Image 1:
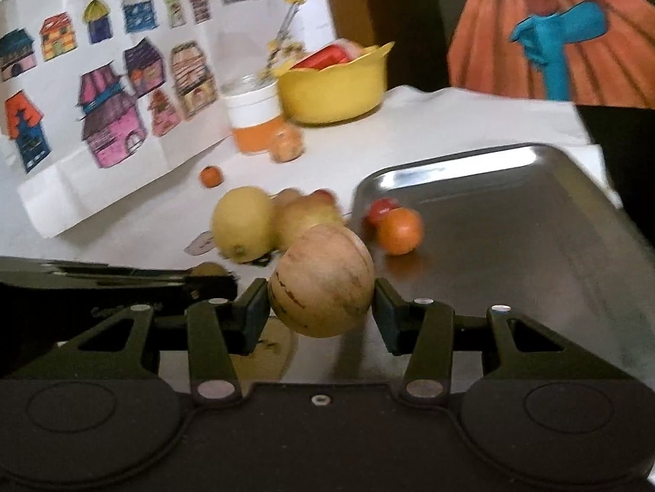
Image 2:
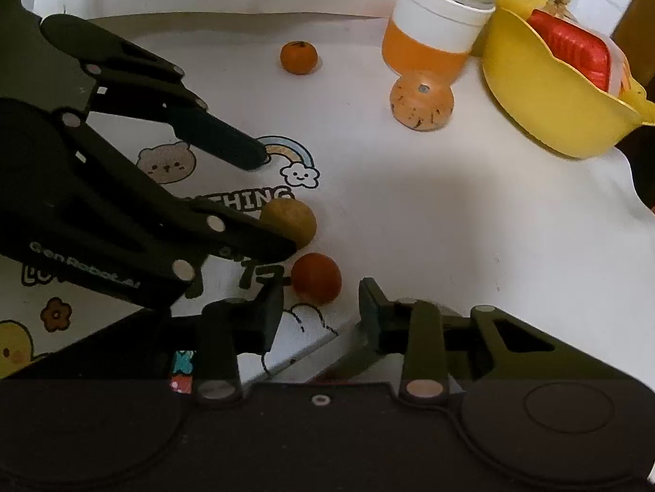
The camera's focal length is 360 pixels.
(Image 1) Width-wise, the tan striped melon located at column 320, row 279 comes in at 4 cm.
